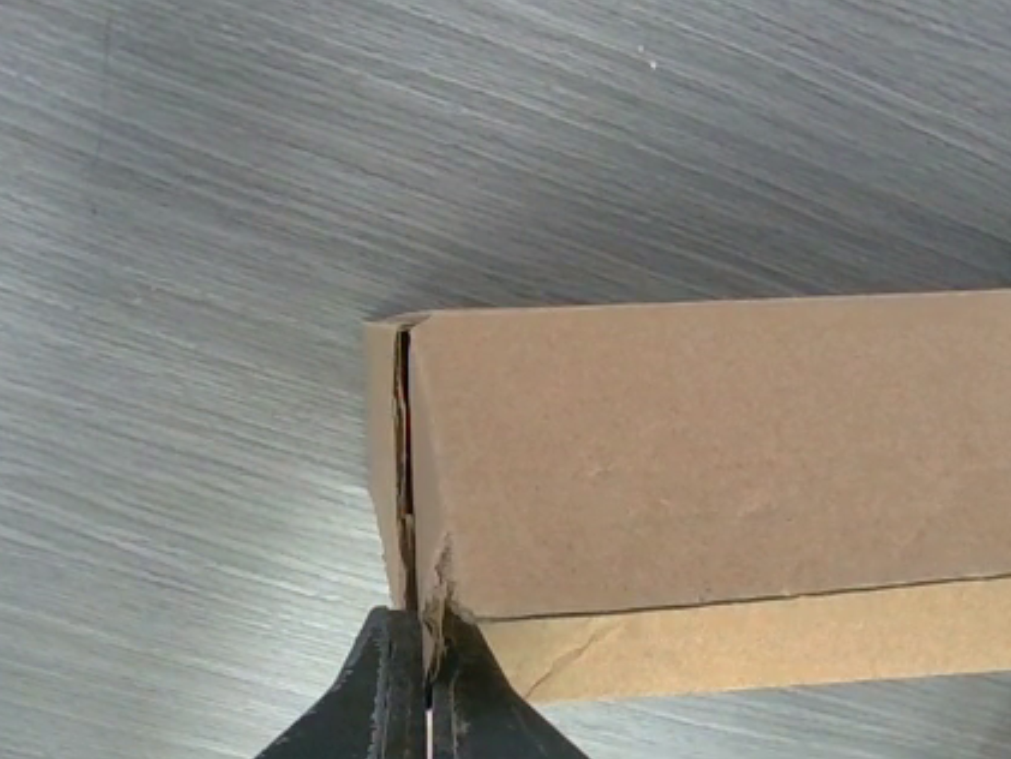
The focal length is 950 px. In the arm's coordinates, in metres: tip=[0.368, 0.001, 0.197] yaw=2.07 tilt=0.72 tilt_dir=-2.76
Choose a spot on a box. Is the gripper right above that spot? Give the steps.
Box: at (702, 495)
Spot straight below the gripper: (372, 488)
Gap right in the picture ~ 0.044 m
Gap up in the picture ~ 0.023 m
Picture right, in the arm's axes = (cos(yaw), sin(yaw)) = (cos(2.07), sin(2.07)) = (-0.479, 0.878)
Picture up, in the arm's axes = (-sin(yaw), cos(yaw)) = (-0.878, -0.479)
Move = gap right * picture right + gap up * picture up = 0.044 * (-0.479, 0.878) + 0.023 * (-0.878, -0.479) = (-0.041, 0.028) m
Goal = tip + move = (0.368, 0.001) + (-0.041, 0.028) = (0.327, 0.029) m
Length of the move = sqrt((-0.041)**2 + 0.028**2) = 0.050 m
Lined up (within 0.02 m)? 0.050 >= 0.02, so no
